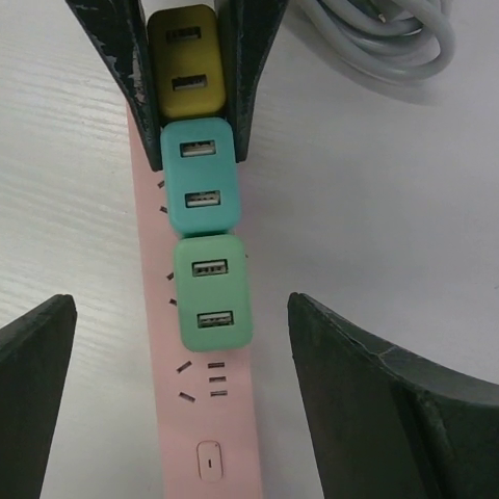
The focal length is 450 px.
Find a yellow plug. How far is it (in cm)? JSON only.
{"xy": [184, 41], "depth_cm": 16.0}
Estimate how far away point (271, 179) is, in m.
0.23
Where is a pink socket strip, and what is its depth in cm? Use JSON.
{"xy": [209, 442], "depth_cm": 19.9}
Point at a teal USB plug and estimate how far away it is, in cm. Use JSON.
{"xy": [197, 139], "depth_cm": 15.8}
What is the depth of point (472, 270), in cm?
22.4
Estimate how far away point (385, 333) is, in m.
0.23
